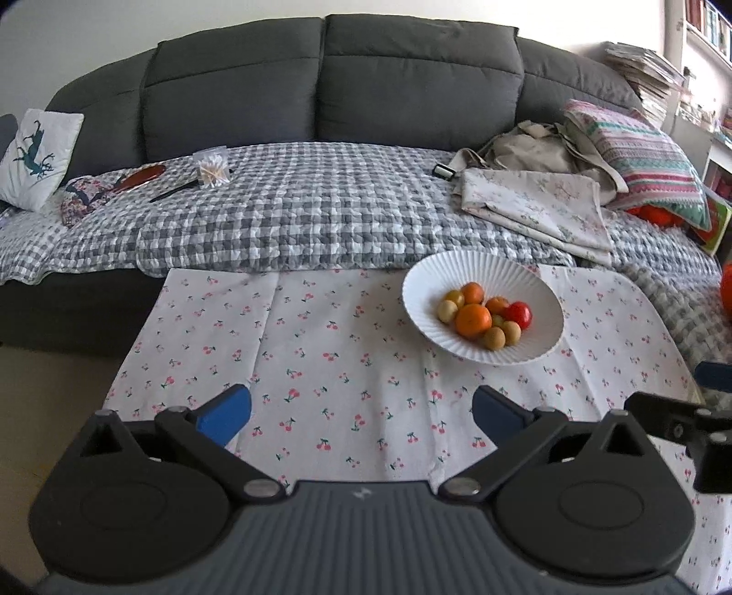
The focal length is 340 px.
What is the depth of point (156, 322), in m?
0.42
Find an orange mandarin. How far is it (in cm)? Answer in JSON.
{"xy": [473, 321], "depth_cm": 37.0}
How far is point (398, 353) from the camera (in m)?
0.39
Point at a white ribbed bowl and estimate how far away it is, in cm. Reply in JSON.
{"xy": [540, 293], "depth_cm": 42.5}
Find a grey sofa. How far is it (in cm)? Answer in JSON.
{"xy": [412, 82], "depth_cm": 78.1}
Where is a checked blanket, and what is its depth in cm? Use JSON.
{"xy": [298, 214], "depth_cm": 51.2}
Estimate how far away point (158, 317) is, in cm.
42.9
